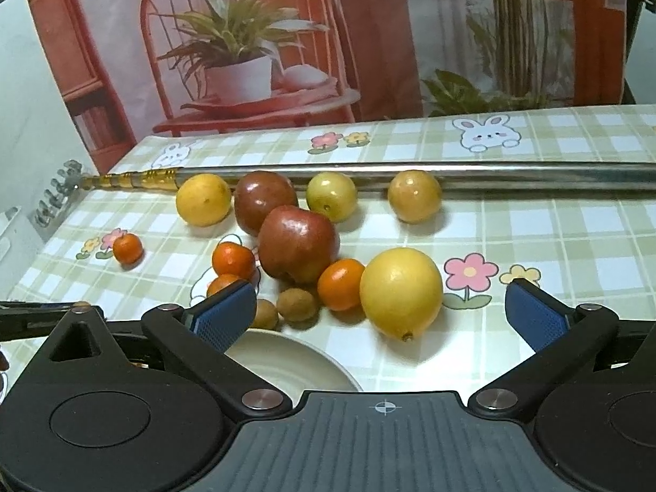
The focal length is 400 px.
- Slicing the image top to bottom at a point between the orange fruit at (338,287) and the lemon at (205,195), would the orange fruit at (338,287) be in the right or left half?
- right
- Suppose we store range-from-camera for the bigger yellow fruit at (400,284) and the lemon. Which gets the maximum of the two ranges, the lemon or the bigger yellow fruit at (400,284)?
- the lemon
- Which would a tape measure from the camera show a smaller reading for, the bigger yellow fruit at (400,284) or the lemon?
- the bigger yellow fruit
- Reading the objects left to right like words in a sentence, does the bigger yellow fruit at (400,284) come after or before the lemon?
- after
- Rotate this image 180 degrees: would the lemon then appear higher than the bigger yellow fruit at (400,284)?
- no
